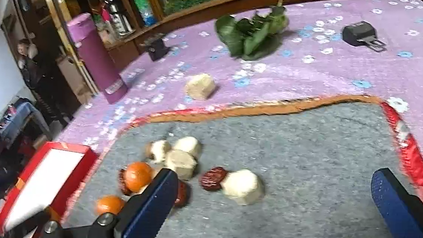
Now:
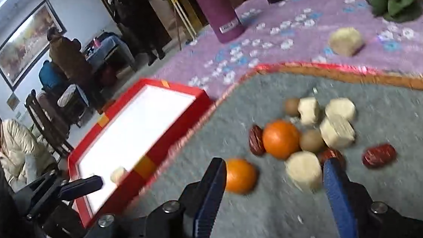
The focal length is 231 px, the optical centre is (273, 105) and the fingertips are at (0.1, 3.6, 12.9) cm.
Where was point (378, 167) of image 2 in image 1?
[217, 189]
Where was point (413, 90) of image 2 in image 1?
[252, 117]
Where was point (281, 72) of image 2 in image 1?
[148, 123]
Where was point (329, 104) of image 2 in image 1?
[177, 143]
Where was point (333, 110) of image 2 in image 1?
[178, 147]
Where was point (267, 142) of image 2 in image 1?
[127, 180]
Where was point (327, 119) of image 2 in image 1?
[169, 155]
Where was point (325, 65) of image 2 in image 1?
[180, 111]
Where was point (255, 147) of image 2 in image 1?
[123, 187]
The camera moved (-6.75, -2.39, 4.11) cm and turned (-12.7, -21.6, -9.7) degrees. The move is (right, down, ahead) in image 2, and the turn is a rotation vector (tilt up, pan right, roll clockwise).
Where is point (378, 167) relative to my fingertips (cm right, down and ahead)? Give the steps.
Match in image 1: (217, 189)
Lens distortion: too large to triangulate
Estimated depth ≈ 17.0 cm
Right of the camera ≈ 8.6 cm
Down from the camera ≈ 5.0 cm
From the fingertips = (right, down, depth) - fingertips = (8.6, 5.0, 17.0) - (0.1, 3.6, 12.9) = (8.5, 1.4, 4.1) cm
Is that point where the fingertips would close? no
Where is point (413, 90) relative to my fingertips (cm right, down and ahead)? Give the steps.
Match in image 1: (252, 117)
Lens distortion: too large to triangulate
Estimated depth ≈ 20.3 cm
Right of the camera ≈ 14.3 cm
Down from the camera ≈ -1.6 cm
From the fingertips = (right, down, depth) - fingertips = (14.3, -1.6, 20.3) - (0.1, 3.6, 12.9) = (14.2, -5.2, 7.4) cm
Is that point where the fingertips would close? no
